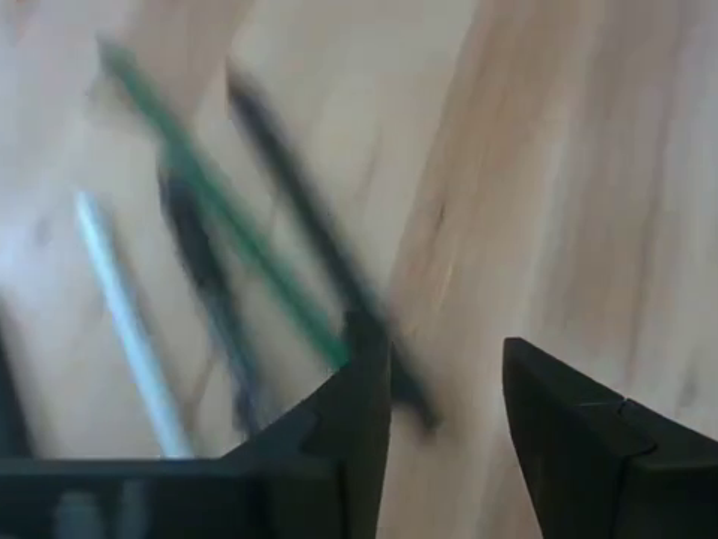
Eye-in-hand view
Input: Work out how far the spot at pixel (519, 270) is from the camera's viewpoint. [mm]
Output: 152 millimeters from the camera.
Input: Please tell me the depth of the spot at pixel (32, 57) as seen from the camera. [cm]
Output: Estimated at 20.5 centimeters.
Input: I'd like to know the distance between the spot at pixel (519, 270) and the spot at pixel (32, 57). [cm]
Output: Close to 20.8 centimeters.
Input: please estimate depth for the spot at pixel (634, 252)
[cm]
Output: Its depth is about 14.8 centimeters.
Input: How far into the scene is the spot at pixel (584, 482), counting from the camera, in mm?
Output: Roughly 67 millimeters from the viewpoint.
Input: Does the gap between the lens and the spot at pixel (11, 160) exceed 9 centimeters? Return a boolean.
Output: true
